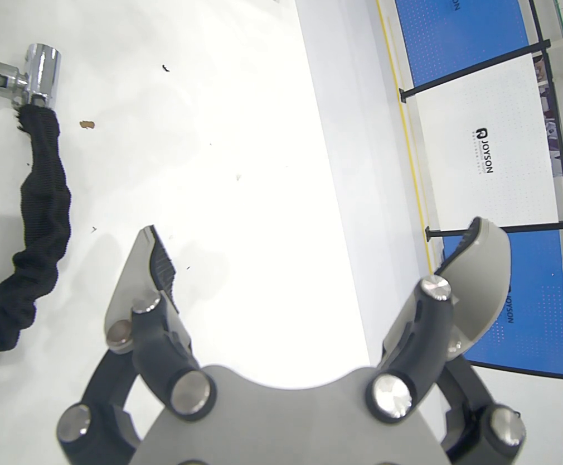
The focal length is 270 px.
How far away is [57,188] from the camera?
0.162 metres

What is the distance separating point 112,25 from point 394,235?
2129 millimetres

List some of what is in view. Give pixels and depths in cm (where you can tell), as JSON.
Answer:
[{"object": "black sleeved chain", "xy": [44, 200]}, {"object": "chrome lock cylinder", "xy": [42, 73], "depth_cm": 16.3}]

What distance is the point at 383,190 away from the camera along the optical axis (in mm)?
1972

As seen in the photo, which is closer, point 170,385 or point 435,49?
point 170,385

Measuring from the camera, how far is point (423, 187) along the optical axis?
252.3cm

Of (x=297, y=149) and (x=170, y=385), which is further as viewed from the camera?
(x=297, y=149)

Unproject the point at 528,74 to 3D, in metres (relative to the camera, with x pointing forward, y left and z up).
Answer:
(1.735, -1.890, 1.202)

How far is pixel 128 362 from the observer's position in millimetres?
86

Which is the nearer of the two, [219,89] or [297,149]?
[219,89]

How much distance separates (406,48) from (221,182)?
2.898 metres

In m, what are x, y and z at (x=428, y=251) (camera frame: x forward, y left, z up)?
(2.567, -1.446, -0.203)

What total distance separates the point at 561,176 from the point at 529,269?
0.801 metres

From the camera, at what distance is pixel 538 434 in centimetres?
225.7

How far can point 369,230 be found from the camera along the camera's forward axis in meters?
1.785

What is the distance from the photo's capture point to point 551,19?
2165mm

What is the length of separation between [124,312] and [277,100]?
0.318m

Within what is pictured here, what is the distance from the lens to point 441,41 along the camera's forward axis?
206.2 centimetres
